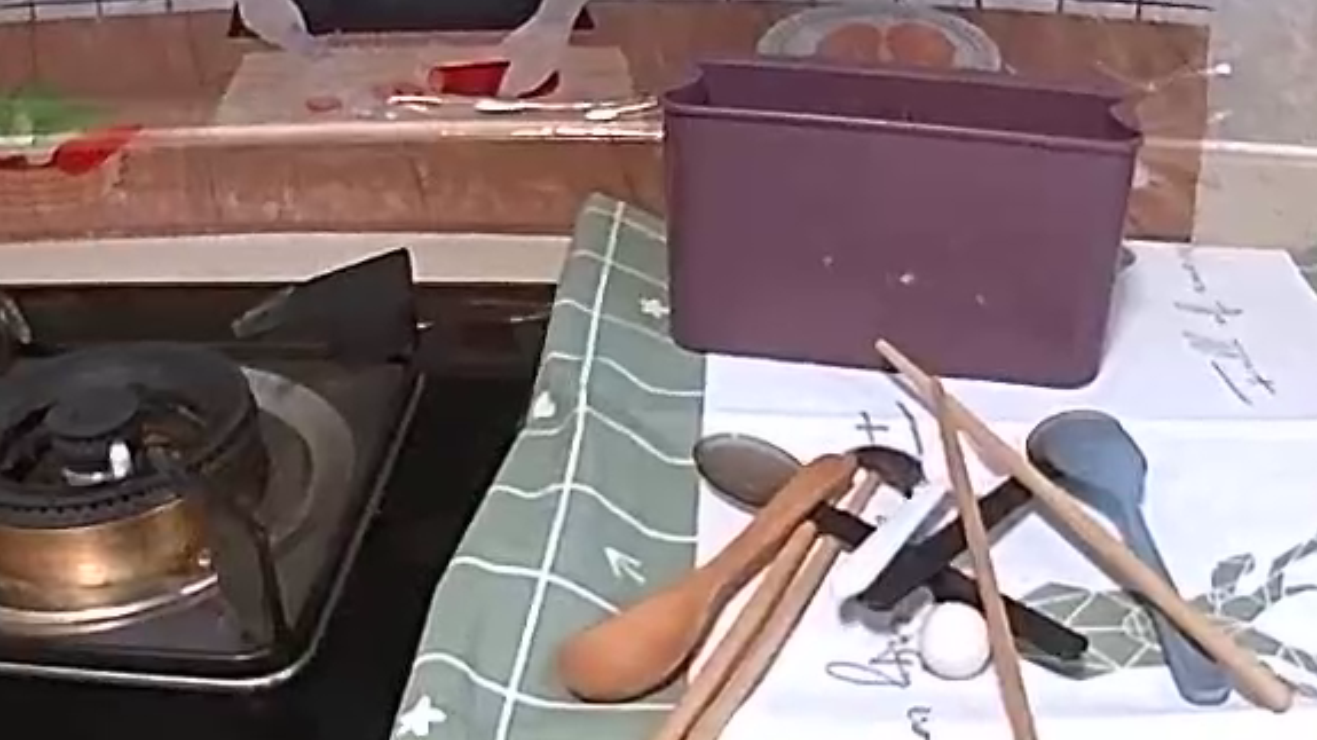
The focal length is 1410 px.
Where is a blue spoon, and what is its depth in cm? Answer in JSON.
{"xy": [1082, 443], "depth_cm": 50.6}
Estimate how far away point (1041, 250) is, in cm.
53.6
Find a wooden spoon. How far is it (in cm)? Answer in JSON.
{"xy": [649, 640], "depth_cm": 40.6}
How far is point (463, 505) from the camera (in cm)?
47.8
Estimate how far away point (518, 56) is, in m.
0.68
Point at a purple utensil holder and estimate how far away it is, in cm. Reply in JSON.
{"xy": [839, 205], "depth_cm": 54.4}
